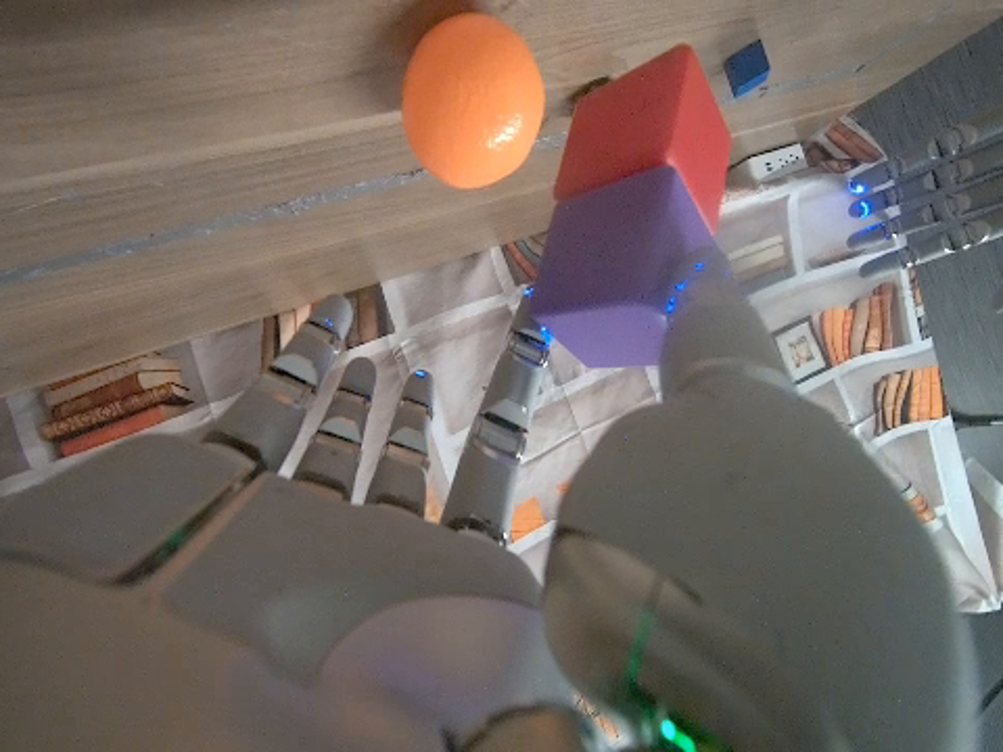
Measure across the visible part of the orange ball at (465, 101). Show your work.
Physical size ≈ 7.1 cm
Endpoints: (402, 101), (544, 101)
Apparent size = 544 - 402 = 142 px
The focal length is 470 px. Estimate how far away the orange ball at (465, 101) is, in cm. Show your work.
Depth = focal length · physical size / apparent size = 470 · 7.1 / 142 = 23.5 cm
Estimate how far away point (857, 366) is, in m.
0.82
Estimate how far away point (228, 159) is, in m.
0.27
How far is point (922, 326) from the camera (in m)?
0.84
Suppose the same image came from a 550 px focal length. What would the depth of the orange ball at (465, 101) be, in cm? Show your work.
Depth = focal length · physical size / apparent size = 550 · 7.1 / 142 = 27.5 cm
